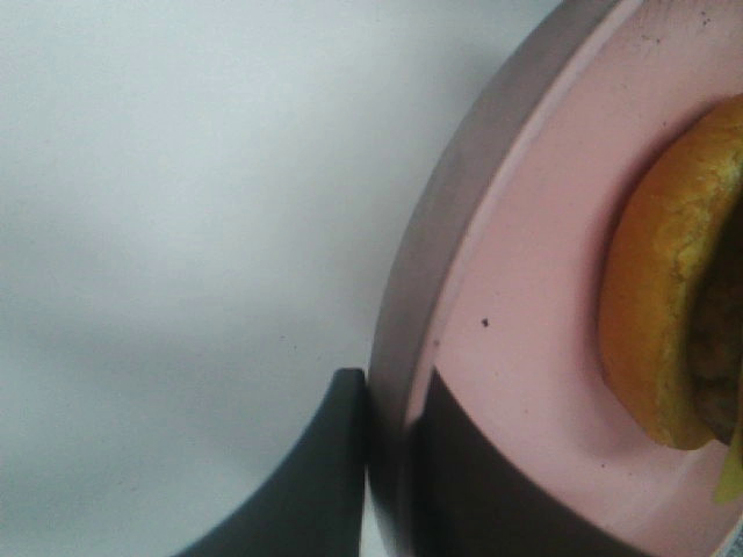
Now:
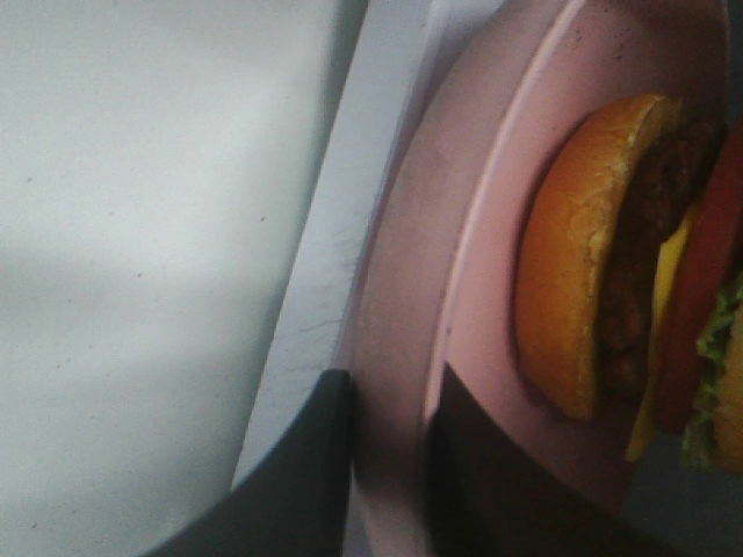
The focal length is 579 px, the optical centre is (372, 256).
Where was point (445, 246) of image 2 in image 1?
moved
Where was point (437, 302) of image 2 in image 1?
moved
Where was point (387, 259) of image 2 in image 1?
moved
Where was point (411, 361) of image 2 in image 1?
moved
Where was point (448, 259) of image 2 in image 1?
moved
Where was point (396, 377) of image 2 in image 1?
moved
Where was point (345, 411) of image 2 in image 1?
on the gripper
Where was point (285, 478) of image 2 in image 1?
on the gripper
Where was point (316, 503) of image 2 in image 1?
on the gripper
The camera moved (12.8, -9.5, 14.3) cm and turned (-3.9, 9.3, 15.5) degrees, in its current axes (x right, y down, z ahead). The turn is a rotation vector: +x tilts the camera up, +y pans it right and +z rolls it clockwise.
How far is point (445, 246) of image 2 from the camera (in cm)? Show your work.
Same point in image 1: it moved, so can't triangulate
Depth ≈ 9.0 cm
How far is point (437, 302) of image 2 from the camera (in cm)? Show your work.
Same point in image 1: it moved, so can't triangulate
Depth ≈ 8.9 cm
